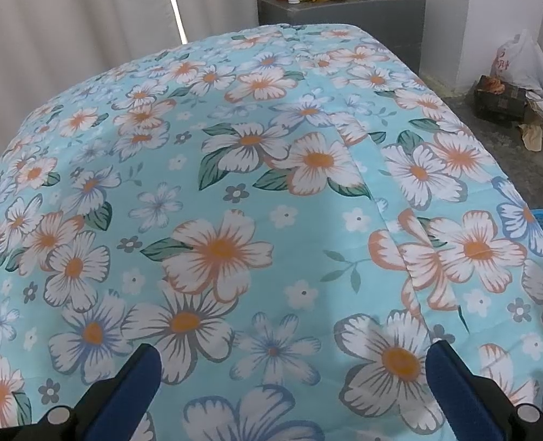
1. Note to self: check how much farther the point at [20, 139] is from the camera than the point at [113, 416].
around 13.8 inches
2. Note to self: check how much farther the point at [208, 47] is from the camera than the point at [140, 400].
around 15.3 inches
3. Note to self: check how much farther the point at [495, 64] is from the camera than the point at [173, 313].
around 35.8 inches
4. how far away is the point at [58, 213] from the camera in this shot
around 10.6 inches
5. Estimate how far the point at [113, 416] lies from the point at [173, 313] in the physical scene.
around 4.9 inches
